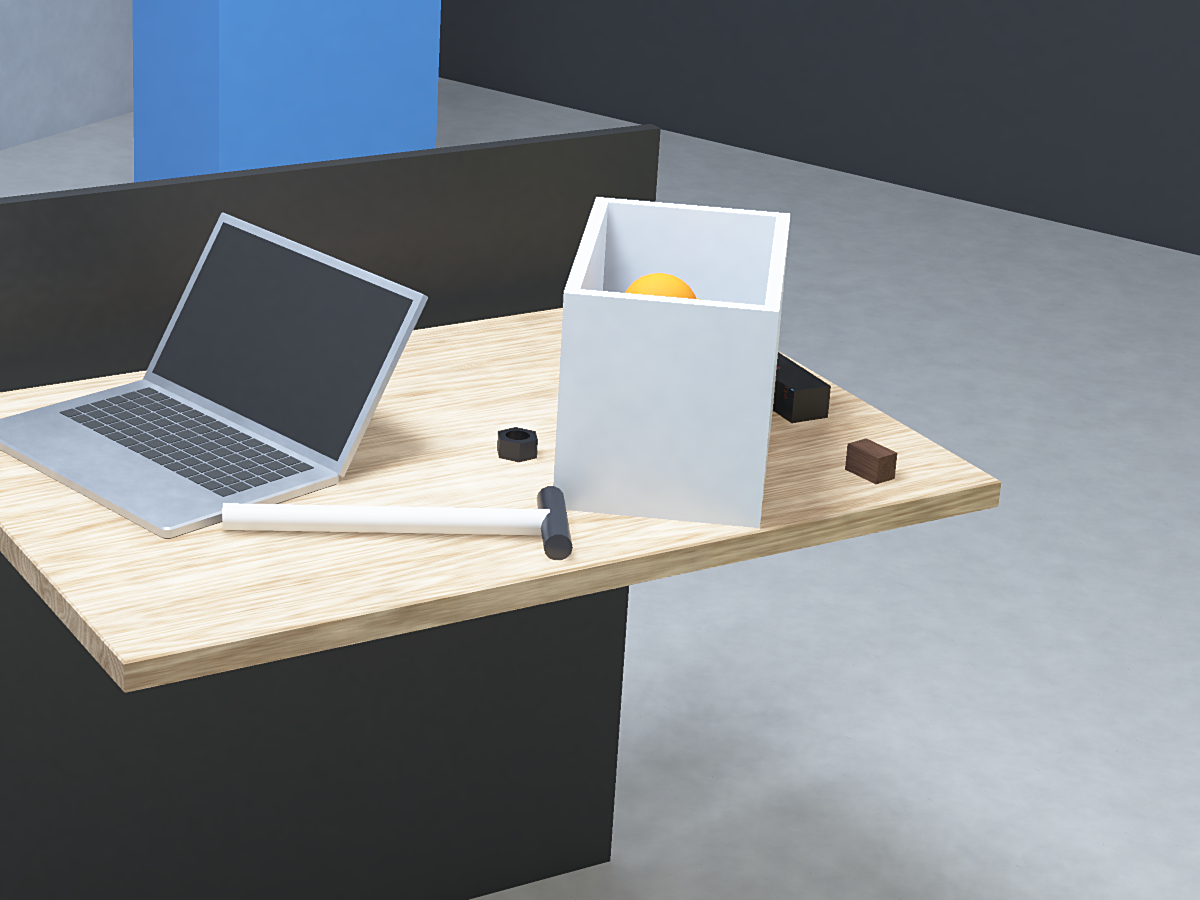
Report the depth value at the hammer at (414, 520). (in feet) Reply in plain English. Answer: Estimated at 8.2 ft.
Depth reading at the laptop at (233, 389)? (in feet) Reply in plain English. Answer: About 8.9 ft.
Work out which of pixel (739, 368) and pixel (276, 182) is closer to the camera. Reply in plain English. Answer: I'd say pixel (739, 368).
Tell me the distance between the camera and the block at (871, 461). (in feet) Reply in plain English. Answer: The depth is 8.8 ft.
